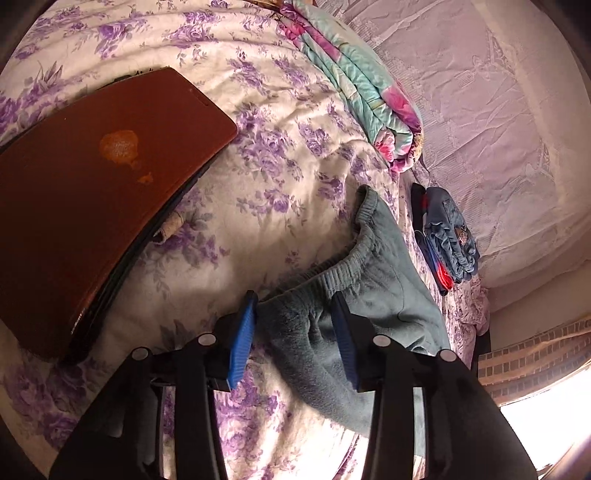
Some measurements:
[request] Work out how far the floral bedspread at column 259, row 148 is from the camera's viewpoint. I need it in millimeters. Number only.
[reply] 150
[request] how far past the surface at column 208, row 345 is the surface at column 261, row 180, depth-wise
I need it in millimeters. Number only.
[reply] 70
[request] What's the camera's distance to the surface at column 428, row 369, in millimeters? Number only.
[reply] 61
